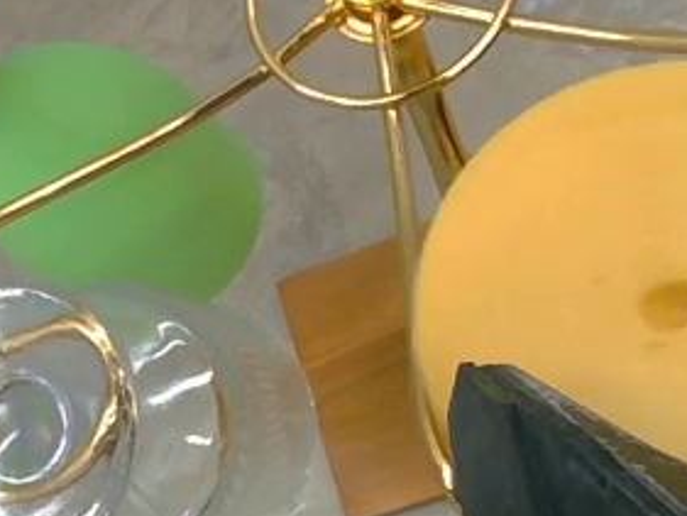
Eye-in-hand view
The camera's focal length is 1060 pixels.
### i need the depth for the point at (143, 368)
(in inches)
Roughly 8.3 inches.

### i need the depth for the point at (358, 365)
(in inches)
Roughly 19.9 inches.

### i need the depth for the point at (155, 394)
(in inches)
Roughly 8.4 inches.

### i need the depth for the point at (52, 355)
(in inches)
Roughly 7.8 inches.

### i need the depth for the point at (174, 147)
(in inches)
Roughly 12.2 inches.

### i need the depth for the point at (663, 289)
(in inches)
Roughly 6.3 inches.

